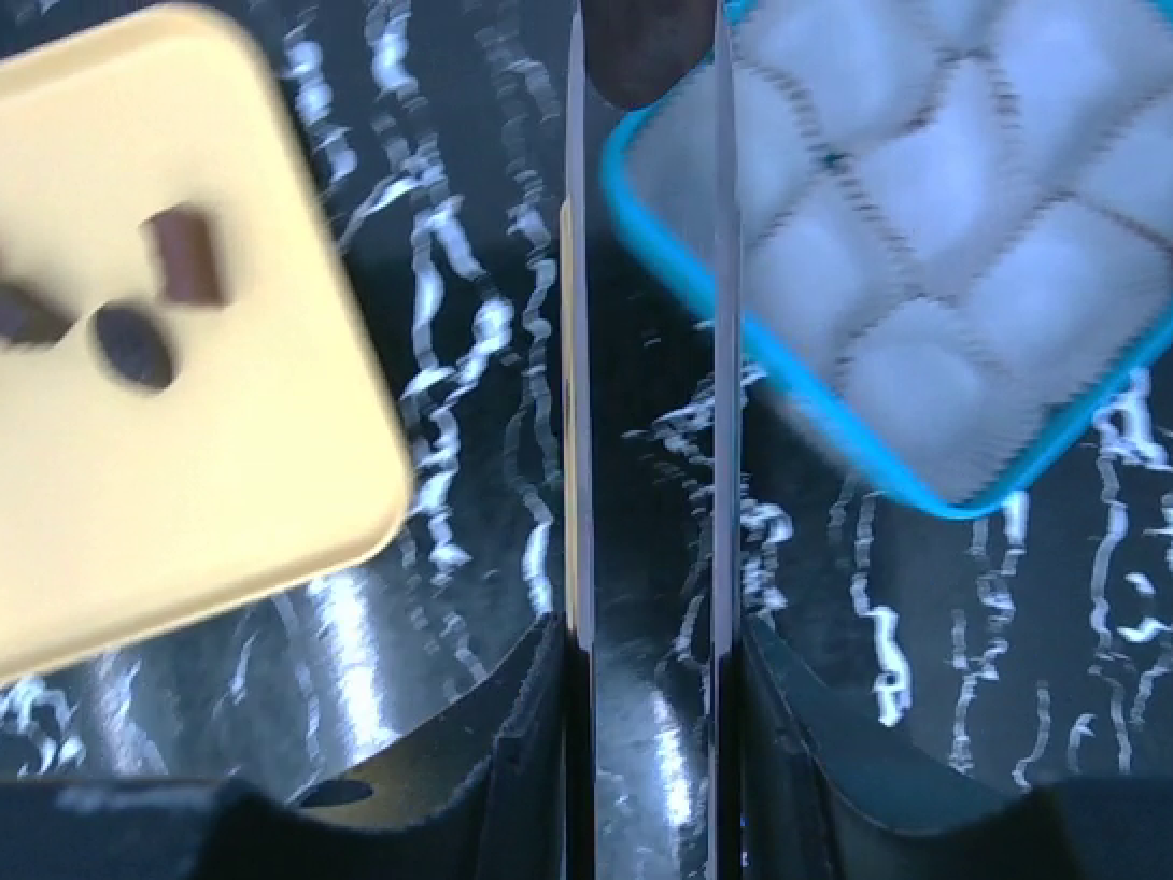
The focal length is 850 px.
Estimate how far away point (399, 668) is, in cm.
35.4
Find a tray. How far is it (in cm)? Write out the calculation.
Pixel: (130, 515)
Endpoints: (13, 61), (201, 616)
Apparent span = sqrt((201 - 13)**2 + (616 - 61)**2) = 586 px
Physical span ~ 22.3 cm
Depth = focal length * physical span / apparent span = 850 * 22.3 / 586 = 32.3 cm
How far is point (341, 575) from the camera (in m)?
0.349
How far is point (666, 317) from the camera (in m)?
0.338
